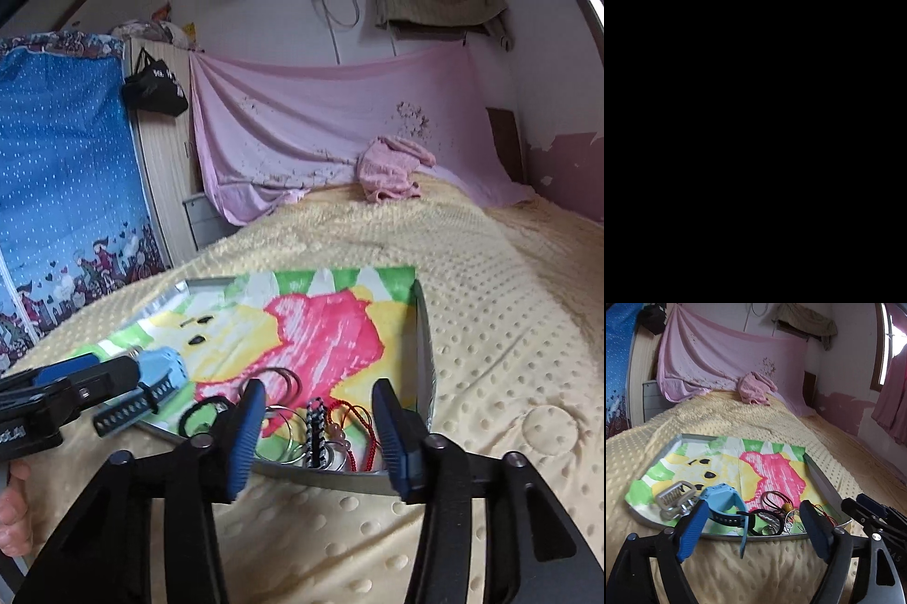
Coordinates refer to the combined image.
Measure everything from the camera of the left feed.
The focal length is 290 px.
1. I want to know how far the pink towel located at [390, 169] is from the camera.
The estimated depth of the pink towel located at [390, 169] from the camera is 39.9in.
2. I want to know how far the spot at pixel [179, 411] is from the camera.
The estimated depth of the spot at pixel [179, 411] from the camera is 8.6in.
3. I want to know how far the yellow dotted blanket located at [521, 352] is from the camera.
The estimated depth of the yellow dotted blanket located at [521, 352] from the camera is 8.1in.
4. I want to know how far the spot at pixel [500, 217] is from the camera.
The estimated depth of the spot at pixel [500, 217] from the camera is 32.2in.
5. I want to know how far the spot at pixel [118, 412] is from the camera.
The estimated depth of the spot at pixel [118, 412] from the camera is 6.3in.
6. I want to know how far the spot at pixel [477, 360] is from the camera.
The estimated depth of the spot at pixel [477, 360] from the camera is 8.5in.
